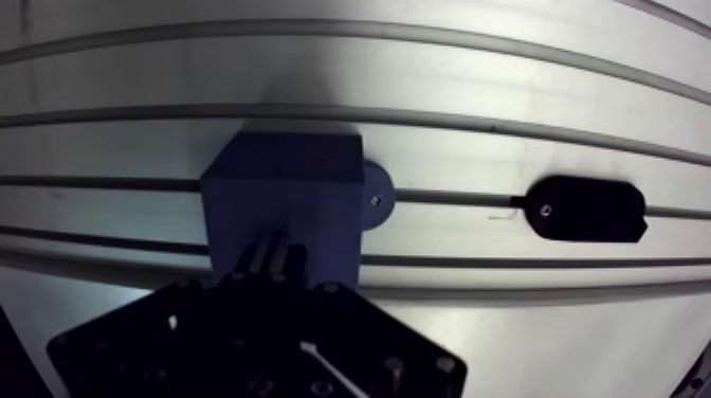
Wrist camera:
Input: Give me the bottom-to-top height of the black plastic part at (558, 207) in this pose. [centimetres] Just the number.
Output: 3.1
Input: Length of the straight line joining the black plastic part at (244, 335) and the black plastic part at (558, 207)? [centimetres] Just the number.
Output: 21.9
